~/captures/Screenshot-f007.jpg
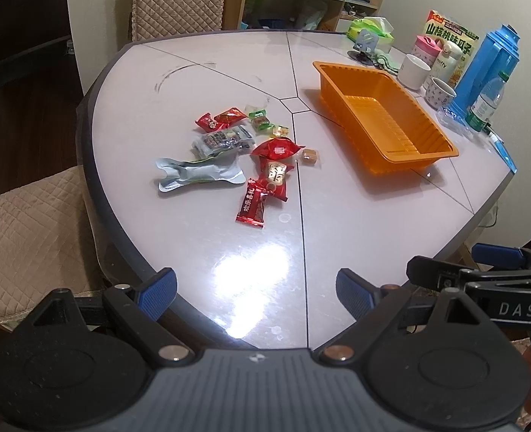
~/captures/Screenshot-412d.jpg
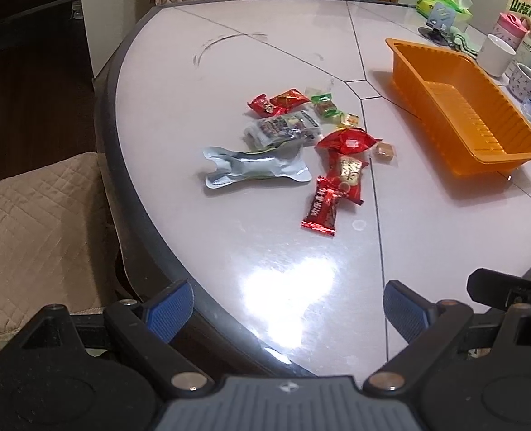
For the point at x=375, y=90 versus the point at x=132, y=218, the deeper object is the point at x=375, y=90.
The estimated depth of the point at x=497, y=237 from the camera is 37 cm.
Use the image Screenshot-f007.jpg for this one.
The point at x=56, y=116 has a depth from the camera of 132 cm.
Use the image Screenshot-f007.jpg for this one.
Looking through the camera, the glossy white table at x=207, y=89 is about 49 cm away.
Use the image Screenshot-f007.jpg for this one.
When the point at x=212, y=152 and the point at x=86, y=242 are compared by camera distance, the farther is the point at x=86, y=242.
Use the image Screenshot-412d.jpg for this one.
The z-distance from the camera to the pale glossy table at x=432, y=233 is 36 cm.
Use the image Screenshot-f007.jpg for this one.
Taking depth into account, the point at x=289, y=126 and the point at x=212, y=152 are 16 cm apart.
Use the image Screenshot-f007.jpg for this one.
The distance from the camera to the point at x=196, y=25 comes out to 107 cm.
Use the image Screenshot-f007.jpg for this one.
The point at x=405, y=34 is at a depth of 121 cm.
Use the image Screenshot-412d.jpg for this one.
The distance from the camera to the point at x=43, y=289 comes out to 57 cm.
